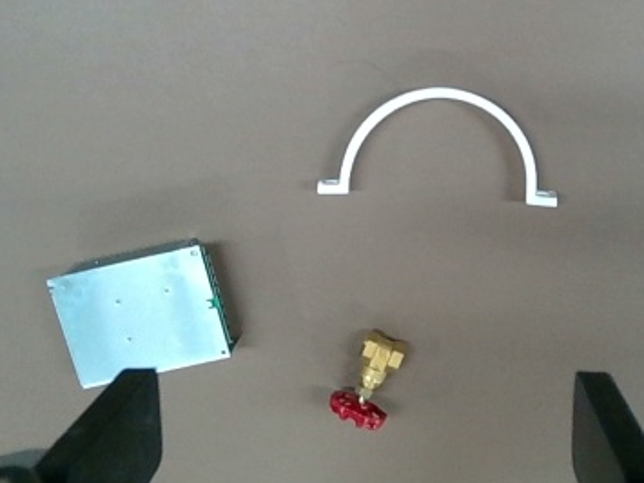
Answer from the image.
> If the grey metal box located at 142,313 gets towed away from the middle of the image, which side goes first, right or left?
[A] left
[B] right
[A] left
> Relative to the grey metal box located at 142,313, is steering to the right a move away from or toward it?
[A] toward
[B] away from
[B] away from
